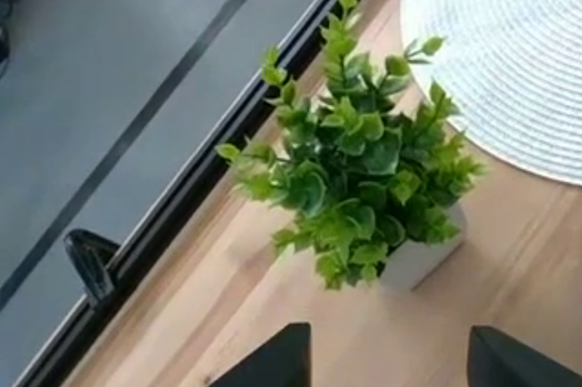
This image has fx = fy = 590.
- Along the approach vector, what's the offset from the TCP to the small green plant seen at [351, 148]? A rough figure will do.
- Approximately 16 centimetres
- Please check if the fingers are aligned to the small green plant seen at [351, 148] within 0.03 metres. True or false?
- True
